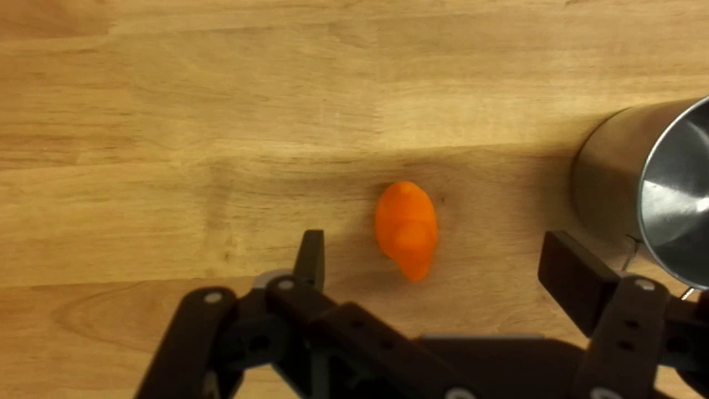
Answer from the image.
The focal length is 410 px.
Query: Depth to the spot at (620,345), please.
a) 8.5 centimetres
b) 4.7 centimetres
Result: a)
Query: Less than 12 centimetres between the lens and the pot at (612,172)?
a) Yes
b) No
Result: b)
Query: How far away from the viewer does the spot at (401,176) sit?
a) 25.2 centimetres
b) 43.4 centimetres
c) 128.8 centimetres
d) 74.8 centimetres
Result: a)
